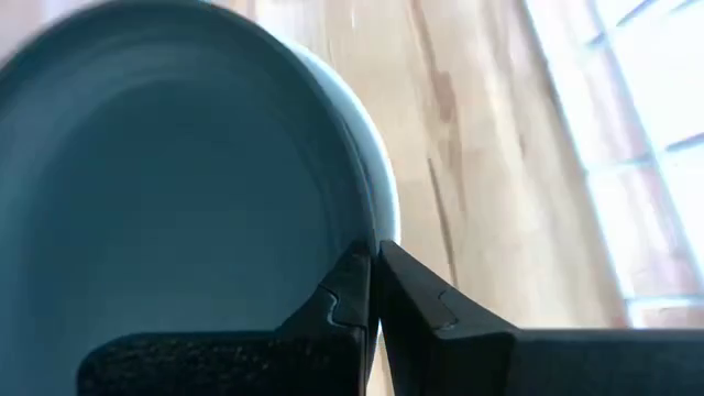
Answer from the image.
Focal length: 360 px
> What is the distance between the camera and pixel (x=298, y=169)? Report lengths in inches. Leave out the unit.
5.1
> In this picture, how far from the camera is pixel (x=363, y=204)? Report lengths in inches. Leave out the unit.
4.6
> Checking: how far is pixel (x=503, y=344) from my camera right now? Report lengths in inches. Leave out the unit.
1.5
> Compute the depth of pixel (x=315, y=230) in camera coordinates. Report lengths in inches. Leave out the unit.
5.0
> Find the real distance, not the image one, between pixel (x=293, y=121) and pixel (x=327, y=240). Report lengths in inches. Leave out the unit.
1.7
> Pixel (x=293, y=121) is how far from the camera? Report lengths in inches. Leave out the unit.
5.0
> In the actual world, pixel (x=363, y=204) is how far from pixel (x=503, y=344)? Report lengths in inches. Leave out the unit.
3.2
